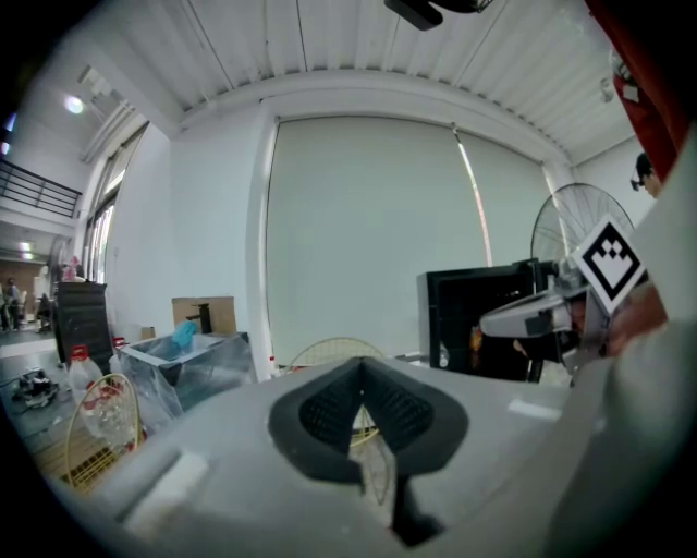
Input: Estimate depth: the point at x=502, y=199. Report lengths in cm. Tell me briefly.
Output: From where the picture was taken, the point at x=502, y=199 is about 121.6 cm away.
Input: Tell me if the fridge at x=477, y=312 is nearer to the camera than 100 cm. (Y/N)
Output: Y
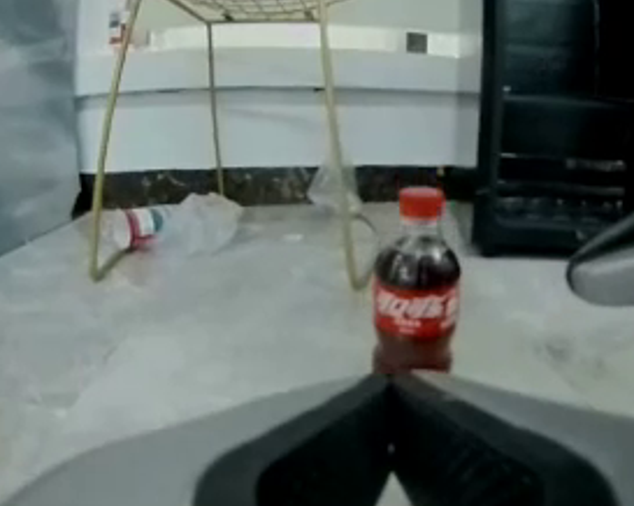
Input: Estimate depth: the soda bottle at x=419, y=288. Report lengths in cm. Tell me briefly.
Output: From where the picture was taken, the soda bottle at x=419, y=288 is about 21.4 cm away.
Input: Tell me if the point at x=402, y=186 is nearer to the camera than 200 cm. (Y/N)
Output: Y
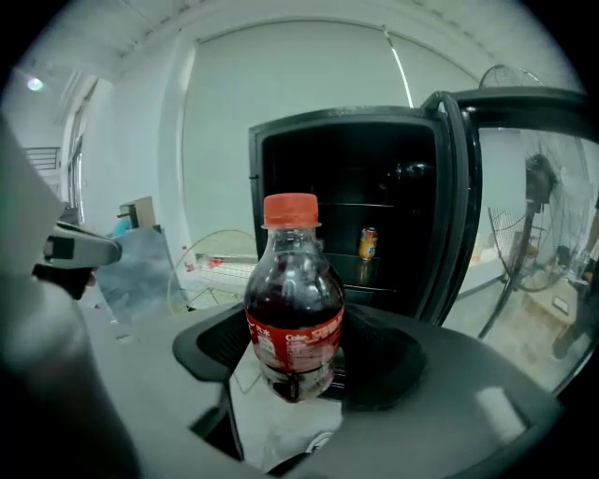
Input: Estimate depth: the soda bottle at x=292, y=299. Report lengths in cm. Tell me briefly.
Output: From where the picture was taken, the soda bottle at x=292, y=299 is about 6.0 cm away.
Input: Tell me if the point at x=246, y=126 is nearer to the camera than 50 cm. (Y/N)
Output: N
